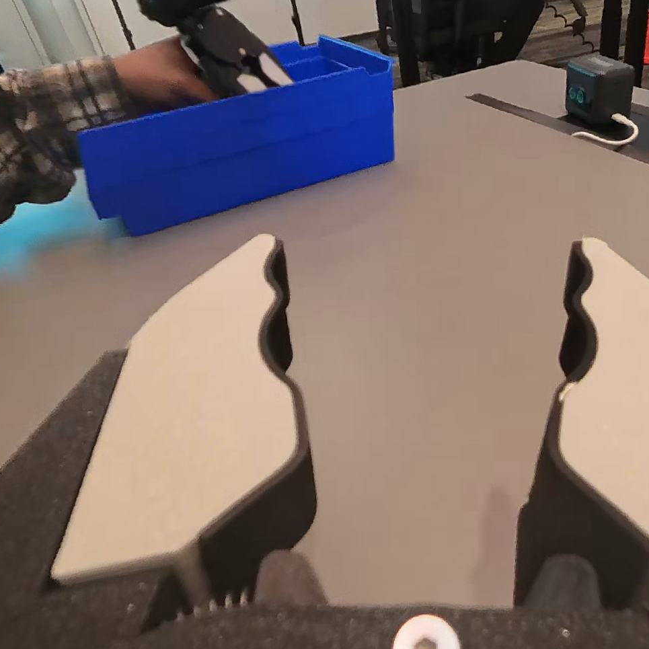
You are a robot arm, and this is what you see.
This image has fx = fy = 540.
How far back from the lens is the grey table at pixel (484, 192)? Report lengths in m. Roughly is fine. 0.47 m
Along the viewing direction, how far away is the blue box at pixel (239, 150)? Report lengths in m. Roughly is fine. 0.50 m
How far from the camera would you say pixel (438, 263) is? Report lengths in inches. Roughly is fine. 15 in
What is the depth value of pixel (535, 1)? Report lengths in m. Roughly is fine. 2.32 m
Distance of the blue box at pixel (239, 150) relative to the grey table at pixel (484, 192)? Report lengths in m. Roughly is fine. 0.22 m
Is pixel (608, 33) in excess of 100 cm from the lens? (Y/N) Y
